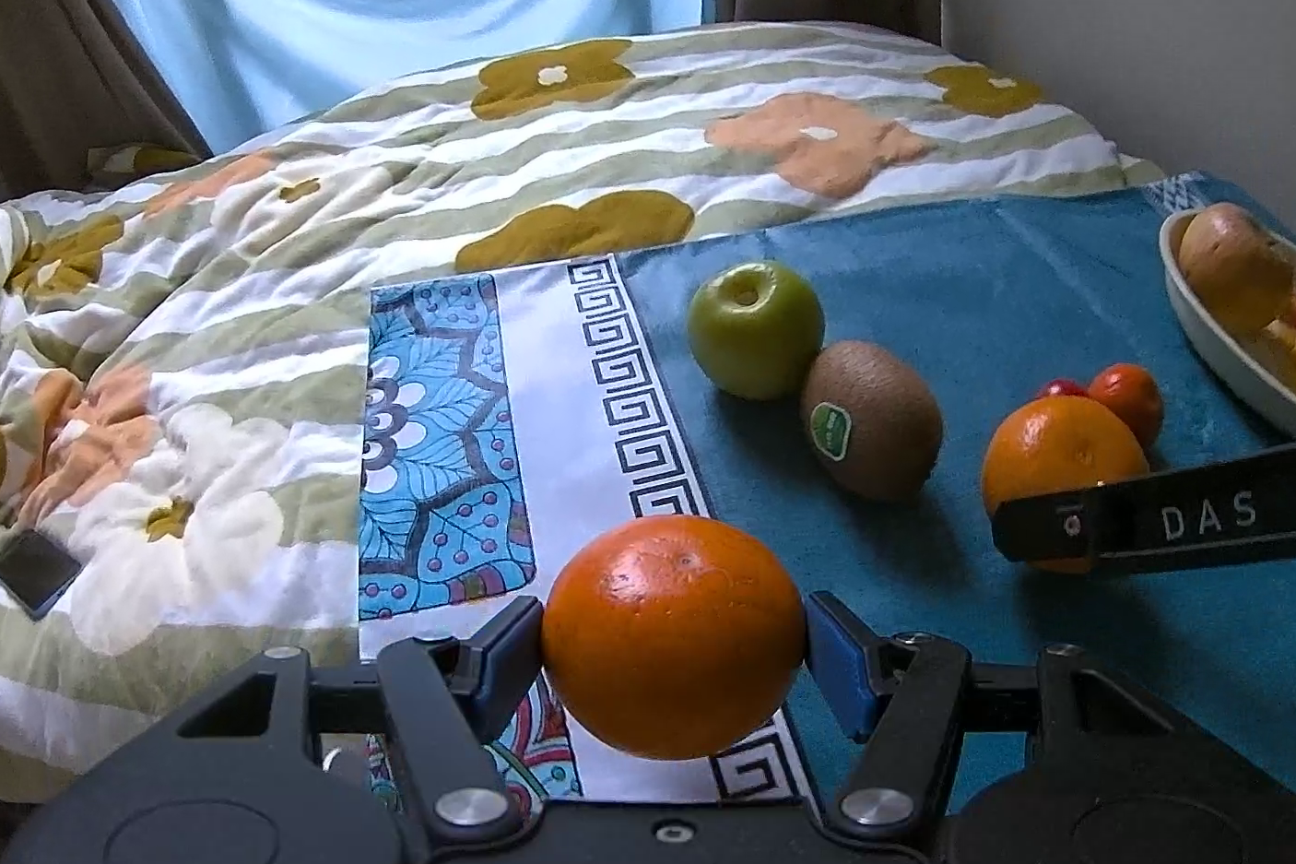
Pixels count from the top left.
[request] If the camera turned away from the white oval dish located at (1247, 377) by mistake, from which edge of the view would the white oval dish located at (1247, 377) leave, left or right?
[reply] right
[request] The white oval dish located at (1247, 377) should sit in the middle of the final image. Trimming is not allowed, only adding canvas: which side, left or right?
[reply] right
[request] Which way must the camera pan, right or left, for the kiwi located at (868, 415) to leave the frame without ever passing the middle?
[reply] left
